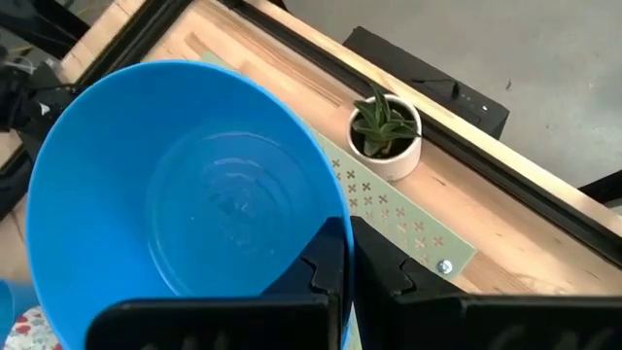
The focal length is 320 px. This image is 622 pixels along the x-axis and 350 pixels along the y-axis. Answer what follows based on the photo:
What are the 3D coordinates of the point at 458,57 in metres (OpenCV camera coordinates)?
(0.570, -0.483, 1.270)

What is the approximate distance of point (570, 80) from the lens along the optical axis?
112.2cm

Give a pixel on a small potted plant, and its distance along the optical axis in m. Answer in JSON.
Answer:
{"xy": [386, 131], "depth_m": 0.311}

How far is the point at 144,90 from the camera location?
10.7 cm

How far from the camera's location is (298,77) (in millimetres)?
457

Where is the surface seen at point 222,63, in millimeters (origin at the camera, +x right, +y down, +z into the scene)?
(-155, -184, 511)

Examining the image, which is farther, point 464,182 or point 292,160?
point 464,182

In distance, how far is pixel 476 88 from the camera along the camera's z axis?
121.9 centimetres

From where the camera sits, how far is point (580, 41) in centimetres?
114.6

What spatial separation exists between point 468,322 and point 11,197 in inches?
30.68

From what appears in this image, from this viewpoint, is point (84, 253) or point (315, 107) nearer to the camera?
point (84, 253)

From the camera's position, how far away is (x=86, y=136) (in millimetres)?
111

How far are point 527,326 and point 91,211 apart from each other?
141 millimetres

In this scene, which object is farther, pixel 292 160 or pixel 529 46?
pixel 529 46

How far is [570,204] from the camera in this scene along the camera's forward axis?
30.7 cm

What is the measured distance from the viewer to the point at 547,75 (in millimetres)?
1150

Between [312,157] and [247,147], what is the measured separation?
0.129 ft

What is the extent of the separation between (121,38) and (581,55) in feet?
4.742
